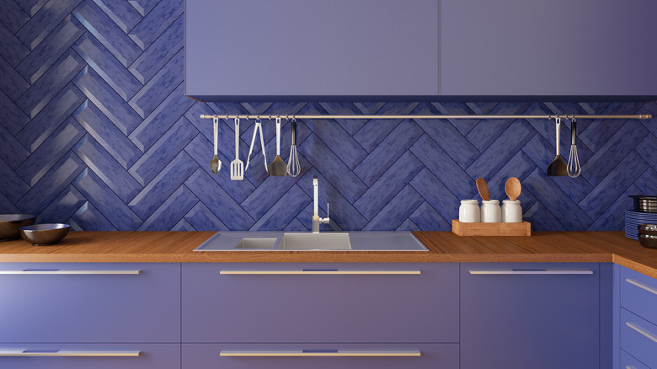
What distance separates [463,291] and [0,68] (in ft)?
8.93

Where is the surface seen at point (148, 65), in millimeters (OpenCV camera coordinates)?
(-1021, -676, 2254)

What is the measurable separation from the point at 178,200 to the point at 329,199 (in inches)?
34.0

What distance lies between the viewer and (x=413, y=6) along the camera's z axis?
1.88 meters

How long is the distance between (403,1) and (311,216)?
3.97 feet

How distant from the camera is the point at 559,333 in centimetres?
165

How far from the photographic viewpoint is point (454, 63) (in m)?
1.88

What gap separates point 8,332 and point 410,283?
1682 mm

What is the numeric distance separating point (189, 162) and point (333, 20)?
112 cm

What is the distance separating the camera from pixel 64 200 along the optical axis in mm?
2268

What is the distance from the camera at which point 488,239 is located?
196 centimetres

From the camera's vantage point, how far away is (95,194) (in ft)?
7.43

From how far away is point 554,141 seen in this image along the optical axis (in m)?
2.26

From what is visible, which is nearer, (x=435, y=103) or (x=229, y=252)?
(x=229, y=252)

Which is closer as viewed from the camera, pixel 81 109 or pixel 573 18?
pixel 573 18

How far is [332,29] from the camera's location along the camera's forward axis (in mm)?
1885

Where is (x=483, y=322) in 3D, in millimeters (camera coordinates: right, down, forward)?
(643, 573, 1651)

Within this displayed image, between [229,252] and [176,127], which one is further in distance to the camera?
[176,127]

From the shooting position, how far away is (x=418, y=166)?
2.26 metres

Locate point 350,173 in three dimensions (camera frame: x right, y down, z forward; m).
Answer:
(0.13, -0.06, 2.27)

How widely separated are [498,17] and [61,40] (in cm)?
234
